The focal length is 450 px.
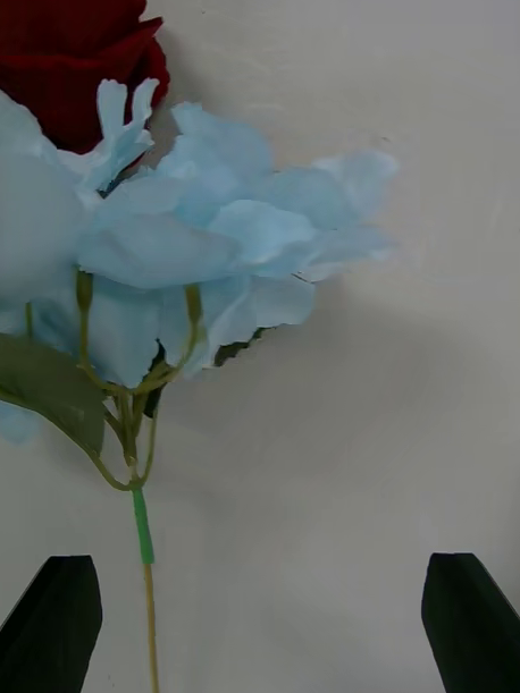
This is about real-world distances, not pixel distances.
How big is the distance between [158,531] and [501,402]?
14.9cm

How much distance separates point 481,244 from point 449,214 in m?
0.016

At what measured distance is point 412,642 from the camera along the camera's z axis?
172 millimetres

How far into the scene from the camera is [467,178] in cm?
16.3

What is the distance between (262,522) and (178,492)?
3.8cm

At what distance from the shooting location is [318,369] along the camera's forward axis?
0.580 ft

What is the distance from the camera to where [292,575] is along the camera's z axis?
7.15 inches

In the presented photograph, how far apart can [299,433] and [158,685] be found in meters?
0.133

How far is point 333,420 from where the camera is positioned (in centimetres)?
17.6

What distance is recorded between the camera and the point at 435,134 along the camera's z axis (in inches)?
6.49

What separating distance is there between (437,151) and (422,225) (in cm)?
2.7

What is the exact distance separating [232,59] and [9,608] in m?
0.272

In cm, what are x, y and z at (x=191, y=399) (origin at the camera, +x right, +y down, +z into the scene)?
(-2.9, 2.3, 18.9)

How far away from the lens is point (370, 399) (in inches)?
6.81

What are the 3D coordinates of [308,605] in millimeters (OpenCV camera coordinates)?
(20, 106, 181)

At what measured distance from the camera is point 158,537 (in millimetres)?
194

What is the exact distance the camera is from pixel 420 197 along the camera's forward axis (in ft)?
0.547

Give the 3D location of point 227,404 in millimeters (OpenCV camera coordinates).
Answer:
(-14, 24, 186)
